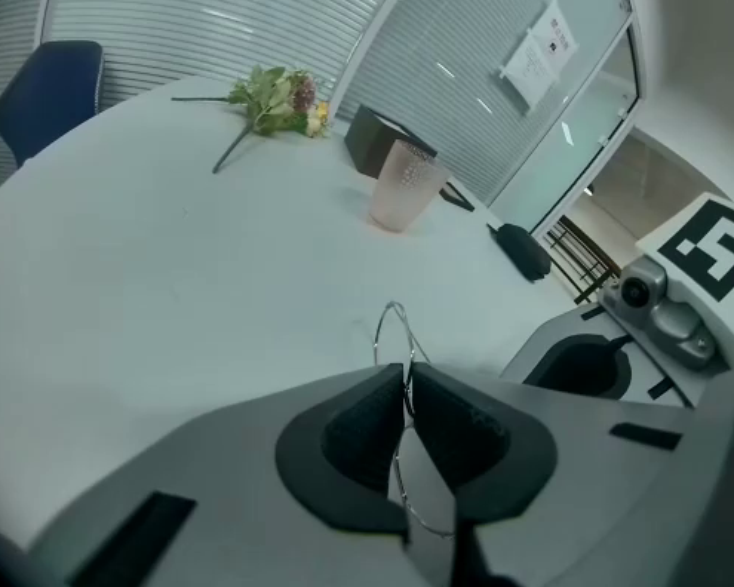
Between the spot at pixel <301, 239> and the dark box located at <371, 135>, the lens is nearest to the spot at pixel <301, 239>.
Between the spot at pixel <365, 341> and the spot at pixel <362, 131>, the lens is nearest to the spot at pixel <365, 341>.
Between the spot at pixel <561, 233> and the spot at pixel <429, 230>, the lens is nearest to the spot at pixel <429, 230>.
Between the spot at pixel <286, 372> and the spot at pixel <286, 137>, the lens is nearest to the spot at pixel <286, 372>.
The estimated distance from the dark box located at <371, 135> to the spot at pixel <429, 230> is 0.20 metres.
